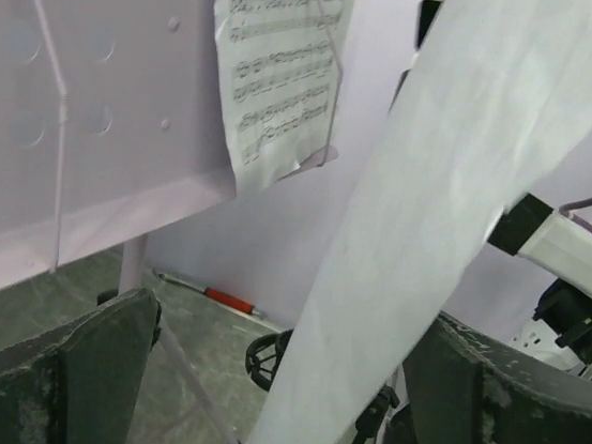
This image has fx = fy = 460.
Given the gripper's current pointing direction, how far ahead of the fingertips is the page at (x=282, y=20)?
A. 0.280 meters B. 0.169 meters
A.
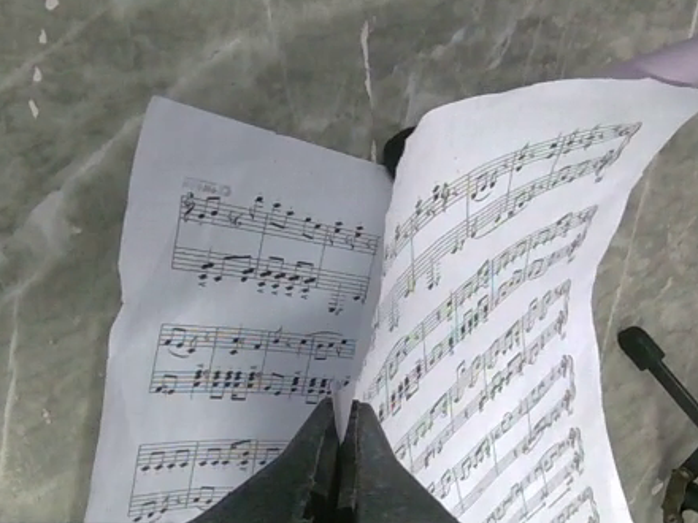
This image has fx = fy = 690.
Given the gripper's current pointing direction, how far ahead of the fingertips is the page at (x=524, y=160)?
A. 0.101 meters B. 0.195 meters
A.
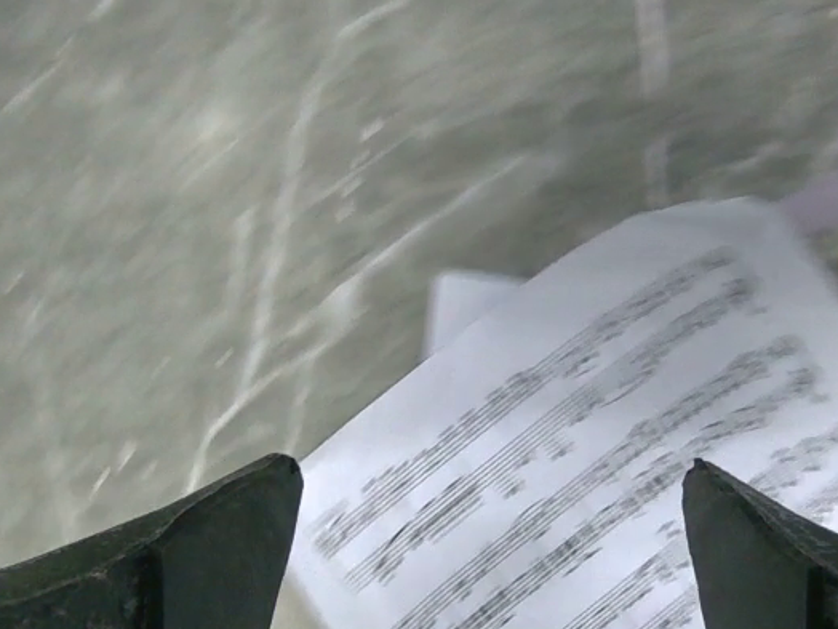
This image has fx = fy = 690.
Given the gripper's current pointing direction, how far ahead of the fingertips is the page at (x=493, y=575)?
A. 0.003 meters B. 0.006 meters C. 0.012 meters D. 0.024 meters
D.
